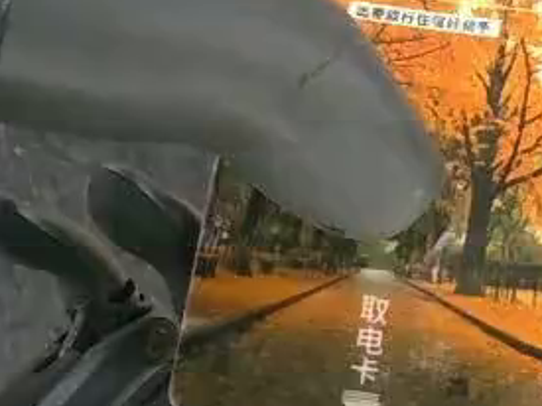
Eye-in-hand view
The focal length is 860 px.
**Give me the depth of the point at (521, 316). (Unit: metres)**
Estimated at 0.114 m.

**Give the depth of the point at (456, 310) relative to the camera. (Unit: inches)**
4.6 in, roughly.

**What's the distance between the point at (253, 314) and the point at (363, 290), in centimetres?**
Roughly 1.6 cm in a straight line.

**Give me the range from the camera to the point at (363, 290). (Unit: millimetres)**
Maybe 119 mm.

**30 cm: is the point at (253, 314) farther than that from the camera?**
no

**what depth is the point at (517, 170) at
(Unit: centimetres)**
Somewhere near 11.7 cm.

